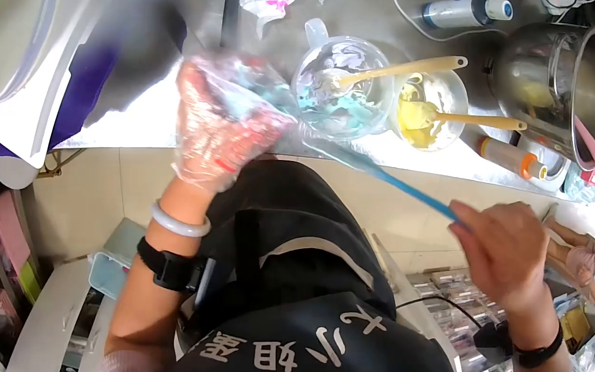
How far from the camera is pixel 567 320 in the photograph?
4.321 feet

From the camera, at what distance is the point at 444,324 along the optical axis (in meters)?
1.250

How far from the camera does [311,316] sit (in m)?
0.221

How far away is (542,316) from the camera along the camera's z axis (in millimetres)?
181

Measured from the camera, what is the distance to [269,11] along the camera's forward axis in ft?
1.035

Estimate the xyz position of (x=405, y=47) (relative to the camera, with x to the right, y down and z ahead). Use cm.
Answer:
(15.5, -21.2, 38.1)

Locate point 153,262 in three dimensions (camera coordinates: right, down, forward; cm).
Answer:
(-14.4, 7.1, 25.4)

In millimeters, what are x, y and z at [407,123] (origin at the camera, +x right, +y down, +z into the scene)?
(158, -94, 399)

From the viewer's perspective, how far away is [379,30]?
14.48 inches

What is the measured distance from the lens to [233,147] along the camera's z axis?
0.769 ft

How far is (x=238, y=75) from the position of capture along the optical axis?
0.746 ft

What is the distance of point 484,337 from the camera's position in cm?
24.9

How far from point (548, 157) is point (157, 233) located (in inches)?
29.37
